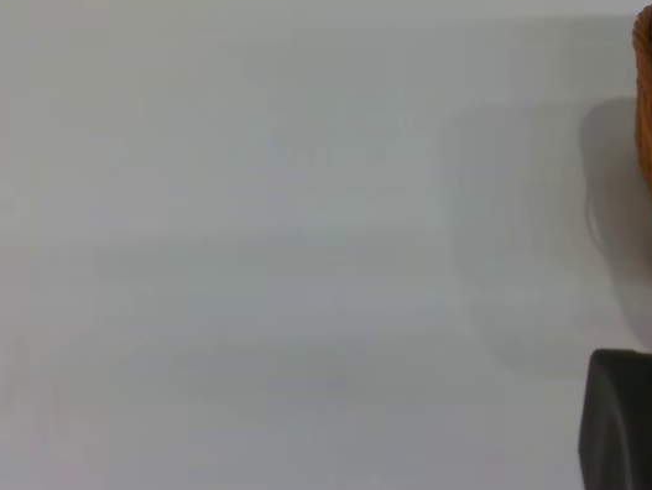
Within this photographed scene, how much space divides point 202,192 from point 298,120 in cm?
8.4

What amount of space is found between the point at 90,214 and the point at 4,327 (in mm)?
83

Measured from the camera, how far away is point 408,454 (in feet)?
1.277

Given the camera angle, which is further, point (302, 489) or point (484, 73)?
point (484, 73)

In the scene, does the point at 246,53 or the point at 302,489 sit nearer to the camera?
the point at 302,489

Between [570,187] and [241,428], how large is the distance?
0.253 meters

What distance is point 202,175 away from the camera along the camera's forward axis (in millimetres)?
487

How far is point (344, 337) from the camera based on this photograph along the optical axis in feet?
1.394

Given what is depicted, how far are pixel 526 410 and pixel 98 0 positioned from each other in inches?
16.61

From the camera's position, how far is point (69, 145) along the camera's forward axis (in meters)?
0.499

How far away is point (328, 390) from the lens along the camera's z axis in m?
0.408

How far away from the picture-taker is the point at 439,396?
407 millimetres

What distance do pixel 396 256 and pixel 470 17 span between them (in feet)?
0.710

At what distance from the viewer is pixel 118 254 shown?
1.490 feet

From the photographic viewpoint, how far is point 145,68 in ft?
1.759

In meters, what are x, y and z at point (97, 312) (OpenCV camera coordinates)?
(-0.128, 0.038, 0.434)

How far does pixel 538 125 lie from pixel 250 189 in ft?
0.650

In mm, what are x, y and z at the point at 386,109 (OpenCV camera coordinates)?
(41, -93, 515)

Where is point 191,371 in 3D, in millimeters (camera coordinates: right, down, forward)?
(-73, 68, 414)

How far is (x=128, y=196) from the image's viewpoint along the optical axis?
0.478 metres
